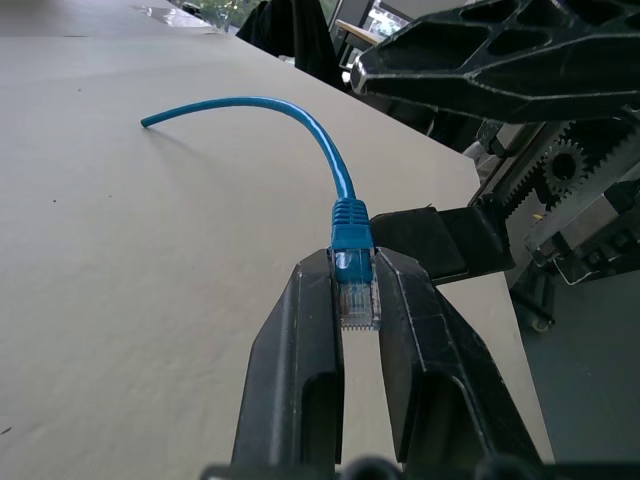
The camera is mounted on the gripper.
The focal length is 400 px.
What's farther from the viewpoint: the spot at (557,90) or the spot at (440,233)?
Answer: the spot at (440,233)
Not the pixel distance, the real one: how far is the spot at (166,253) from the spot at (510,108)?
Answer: 15.0 cm
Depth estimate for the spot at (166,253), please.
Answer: 17.7 cm
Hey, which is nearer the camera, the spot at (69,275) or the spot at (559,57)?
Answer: the spot at (559,57)
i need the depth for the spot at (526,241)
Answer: 12.1 cm
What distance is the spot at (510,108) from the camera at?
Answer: 7.5 cm
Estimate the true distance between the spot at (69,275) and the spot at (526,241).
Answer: 16.0 cm
